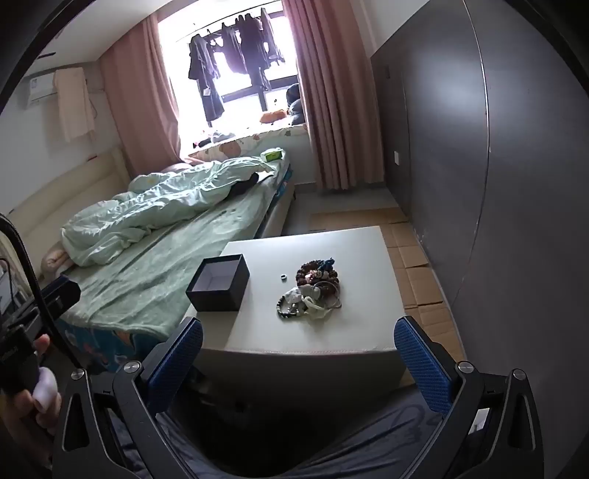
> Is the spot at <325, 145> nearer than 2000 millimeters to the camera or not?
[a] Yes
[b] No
a
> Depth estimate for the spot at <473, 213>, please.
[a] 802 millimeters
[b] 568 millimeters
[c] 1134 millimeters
b
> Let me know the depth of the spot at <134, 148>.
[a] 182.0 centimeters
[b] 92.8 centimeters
a
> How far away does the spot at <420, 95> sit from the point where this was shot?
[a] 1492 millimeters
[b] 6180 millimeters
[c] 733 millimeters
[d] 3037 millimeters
c
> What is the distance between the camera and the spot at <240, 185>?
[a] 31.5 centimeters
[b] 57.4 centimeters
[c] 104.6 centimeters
c
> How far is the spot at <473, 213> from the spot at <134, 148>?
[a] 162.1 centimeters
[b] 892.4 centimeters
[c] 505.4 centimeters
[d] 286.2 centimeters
d
